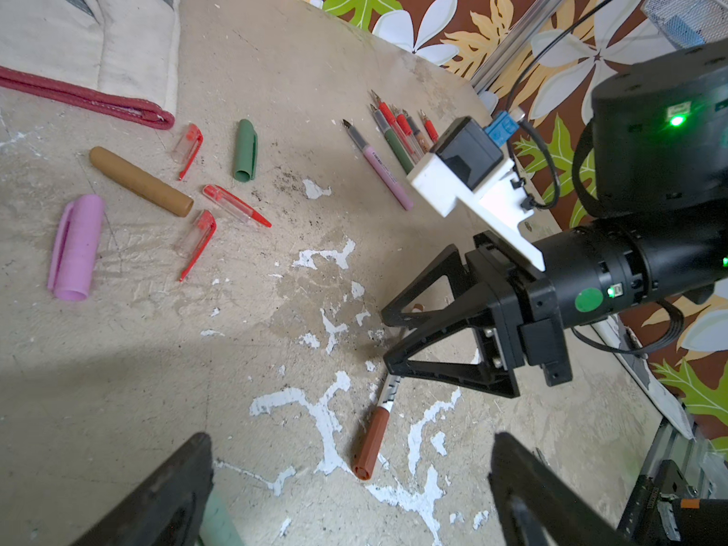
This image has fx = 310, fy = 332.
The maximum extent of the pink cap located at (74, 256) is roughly 5.6 centimeters.
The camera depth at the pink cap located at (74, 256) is 15.9 centimeters.
